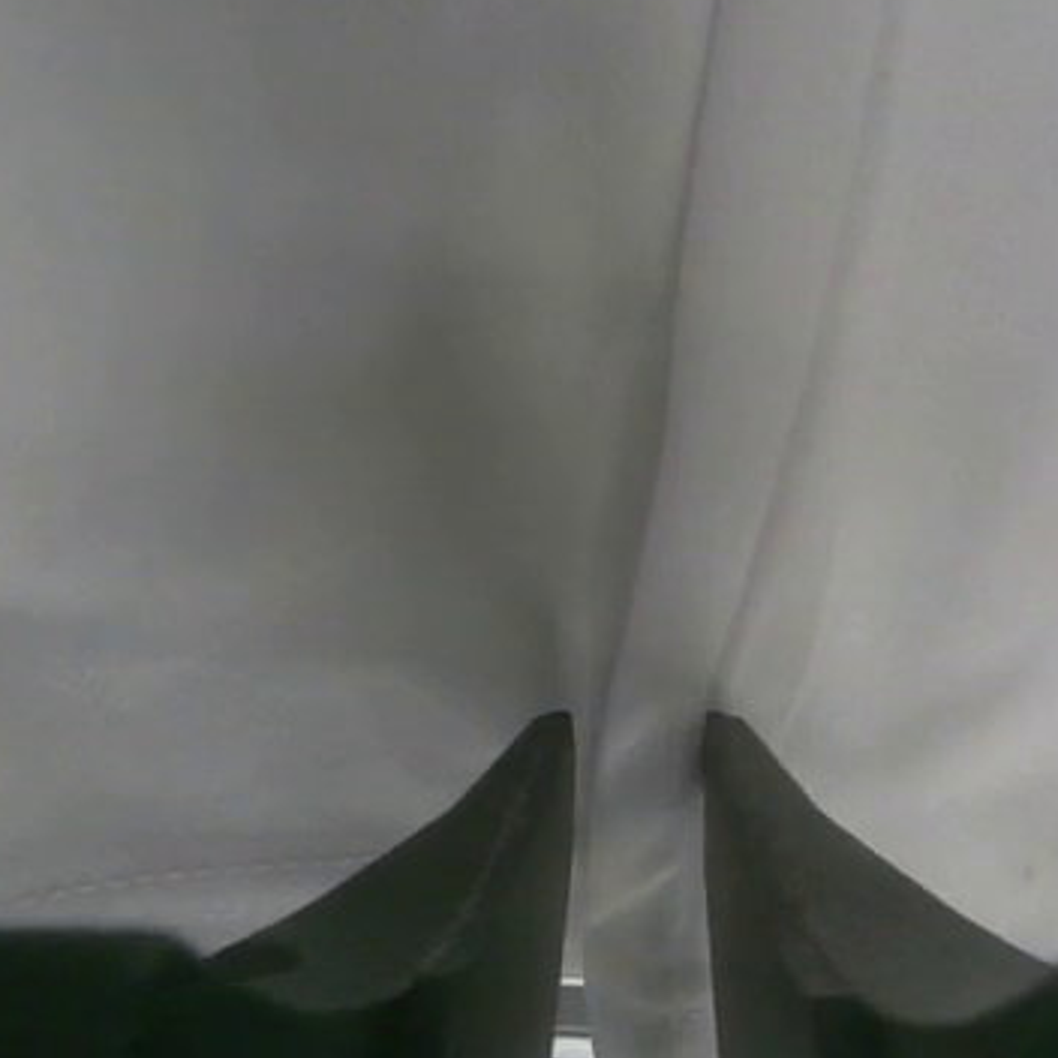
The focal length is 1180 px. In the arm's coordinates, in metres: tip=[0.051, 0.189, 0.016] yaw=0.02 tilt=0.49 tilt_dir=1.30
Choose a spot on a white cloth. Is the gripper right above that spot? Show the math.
White cloth: pixel (290, 332)
Going straight down, the gripper lands at: (632, 742)
Offset right in the image ≈ -0.038 m
Offset up in the image ≈ 0.054 m
Image right, in the arm's axes = (cos(yaw), sin(yaw)) = (cos(0.02), sin(0.02)) = (1.000, 0.020)
Image up, in the arm's axes = (-sin(yaw), cos(yaw)) = (-0.020, 1.000)
Move = offset right × image right + offset up × image up = -0.038 × (1.000, 0.020) + 0.054 × (-0.020, 1.000) = (-0.039, 0.053) m
Goal = tip + move = (0.051, 0.189) + (-0.039, 0.053) = (0.012, 0.242) m
Distance to move = √((-0.039)² + 0.053²) = 0.066 m
Lined up (within 0.02 m)? 0.066 ≥ 0.02, so no
